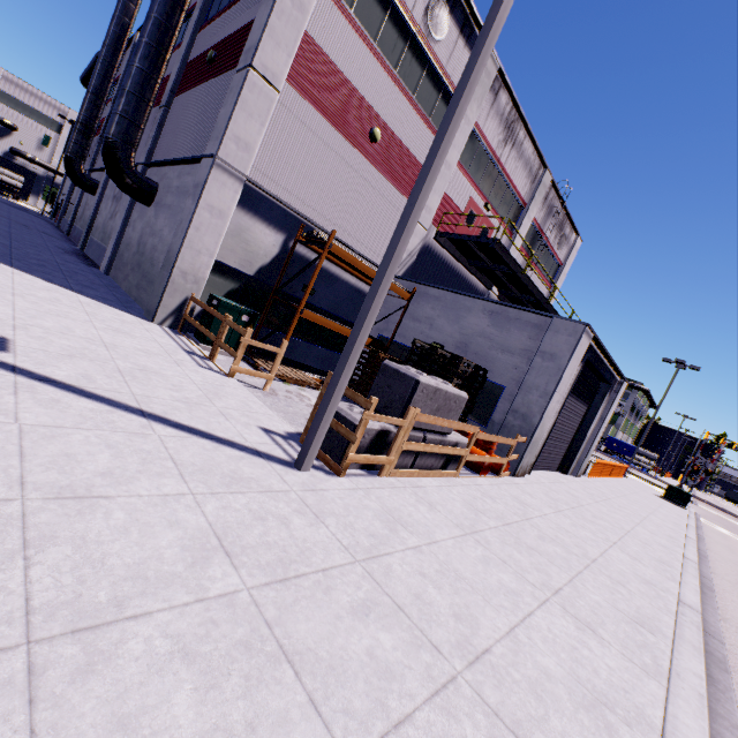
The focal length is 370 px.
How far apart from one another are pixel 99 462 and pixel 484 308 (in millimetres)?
11893

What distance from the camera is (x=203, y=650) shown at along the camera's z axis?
2.21m

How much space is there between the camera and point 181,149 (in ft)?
42.5

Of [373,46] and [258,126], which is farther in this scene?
[373,46]

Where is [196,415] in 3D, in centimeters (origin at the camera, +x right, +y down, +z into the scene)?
(-258, 70, 551)

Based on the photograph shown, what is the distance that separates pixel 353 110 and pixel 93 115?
19.3 metres

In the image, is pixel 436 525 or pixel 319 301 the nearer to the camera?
pixel 436 525

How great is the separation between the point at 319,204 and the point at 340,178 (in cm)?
124

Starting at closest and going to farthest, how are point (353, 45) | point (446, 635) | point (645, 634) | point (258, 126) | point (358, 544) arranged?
1. point (446, 635)
2. point (358, 544)
3. point (645, 634)
4. point (258, 126)
5. point (353, 45)

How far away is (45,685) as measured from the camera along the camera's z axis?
5.71 feet

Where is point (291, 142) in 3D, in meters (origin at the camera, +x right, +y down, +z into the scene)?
(-2.40, -7.00, 11.40)

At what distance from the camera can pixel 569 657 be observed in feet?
12.0

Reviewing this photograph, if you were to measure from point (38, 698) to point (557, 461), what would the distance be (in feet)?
56.0

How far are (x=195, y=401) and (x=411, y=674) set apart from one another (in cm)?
489

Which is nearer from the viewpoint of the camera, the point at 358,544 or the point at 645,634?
the point at 358,544

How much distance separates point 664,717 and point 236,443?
5.35 metres

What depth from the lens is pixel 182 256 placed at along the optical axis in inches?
407

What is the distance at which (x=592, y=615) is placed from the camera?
186 inches

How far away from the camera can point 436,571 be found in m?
4.16

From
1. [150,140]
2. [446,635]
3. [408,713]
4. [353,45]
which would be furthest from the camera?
[150,140]

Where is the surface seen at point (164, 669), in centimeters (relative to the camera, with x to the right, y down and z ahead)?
(-112, 164, 202)

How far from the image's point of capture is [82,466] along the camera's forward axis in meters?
3.34

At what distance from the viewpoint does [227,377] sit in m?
8.27
